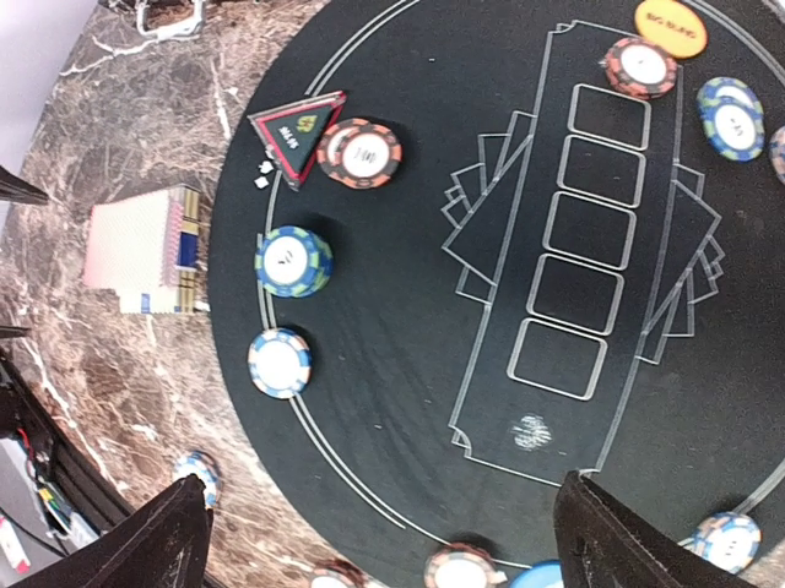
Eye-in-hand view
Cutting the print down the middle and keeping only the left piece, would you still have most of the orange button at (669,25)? no
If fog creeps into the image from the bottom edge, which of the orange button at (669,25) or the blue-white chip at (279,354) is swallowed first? the blue-white chip
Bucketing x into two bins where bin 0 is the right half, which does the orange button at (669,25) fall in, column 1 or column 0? column 0
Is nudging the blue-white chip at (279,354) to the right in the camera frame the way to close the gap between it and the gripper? yes
